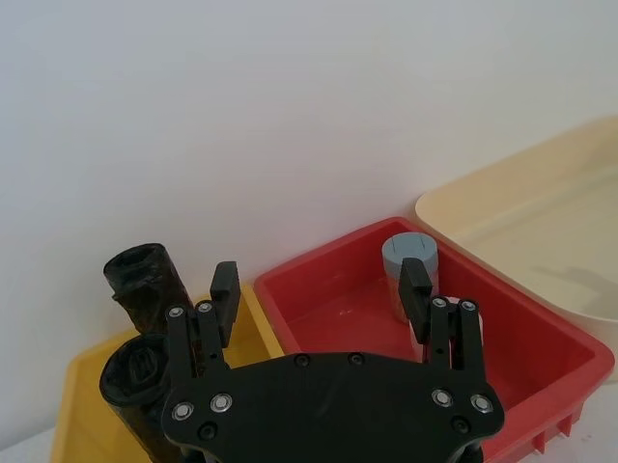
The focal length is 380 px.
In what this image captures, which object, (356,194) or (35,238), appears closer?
(35,238)

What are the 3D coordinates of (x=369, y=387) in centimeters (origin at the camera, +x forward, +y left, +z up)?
(10.9, -1.8, -4.5)

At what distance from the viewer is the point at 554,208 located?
47.5 centimetres

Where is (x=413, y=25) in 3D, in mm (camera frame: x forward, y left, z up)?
(371, -104, 204)

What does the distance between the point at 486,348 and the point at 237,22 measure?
34.9cm

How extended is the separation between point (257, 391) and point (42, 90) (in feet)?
0.933

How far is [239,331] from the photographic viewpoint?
1.237 feet

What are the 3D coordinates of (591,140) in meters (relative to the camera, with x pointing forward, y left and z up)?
(0.499, -0.376, 0.123)

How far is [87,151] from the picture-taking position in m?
0.297

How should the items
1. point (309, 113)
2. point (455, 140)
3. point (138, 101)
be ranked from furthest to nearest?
point (455, 140), point (309, 113), point (138, 101)

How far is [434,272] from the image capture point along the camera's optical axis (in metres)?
0.343

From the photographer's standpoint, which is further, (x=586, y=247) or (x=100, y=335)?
(x=586, y=247)

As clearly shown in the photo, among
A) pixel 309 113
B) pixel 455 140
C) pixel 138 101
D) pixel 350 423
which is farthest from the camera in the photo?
pixel 455 140

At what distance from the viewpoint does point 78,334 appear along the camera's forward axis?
1.113ft

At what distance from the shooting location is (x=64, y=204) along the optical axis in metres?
0.302

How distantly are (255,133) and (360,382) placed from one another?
27.8 centimetres

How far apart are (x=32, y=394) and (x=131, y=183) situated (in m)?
0.223

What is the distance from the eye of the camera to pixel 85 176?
0.302 metres

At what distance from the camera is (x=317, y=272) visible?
0.400m

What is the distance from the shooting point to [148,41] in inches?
11.43

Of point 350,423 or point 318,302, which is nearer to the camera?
point 350,423

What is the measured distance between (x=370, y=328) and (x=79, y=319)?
0.272 meters

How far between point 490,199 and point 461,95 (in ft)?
0.450
